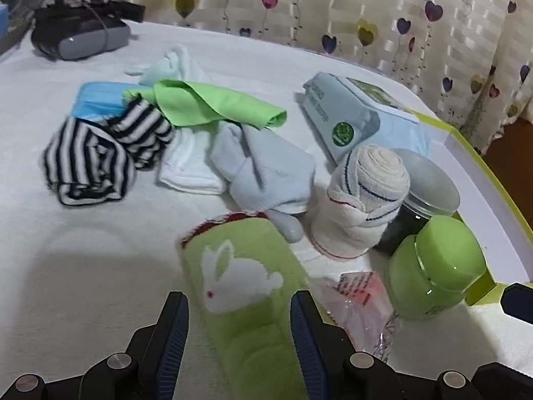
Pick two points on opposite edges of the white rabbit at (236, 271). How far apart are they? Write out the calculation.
Real span ≈ 3.5 cm
Edge pixels: (226, 239), (248, 305)
Span in the image = √((248 − 226)² + (305 − 239)²) = 70 px
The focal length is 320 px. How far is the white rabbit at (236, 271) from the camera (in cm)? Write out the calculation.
Distance = focal length × real span ÷ span in the image = 320 × 3.5 ÷ 70 = 16.0 cm
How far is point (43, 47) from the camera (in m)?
0.329
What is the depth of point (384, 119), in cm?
24.0
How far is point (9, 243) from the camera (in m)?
0.164
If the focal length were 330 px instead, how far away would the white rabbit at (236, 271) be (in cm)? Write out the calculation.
Distance = focal length × real span ÷ span in the image = 330 × 3.5 ÷ 70 = 16.5 cm
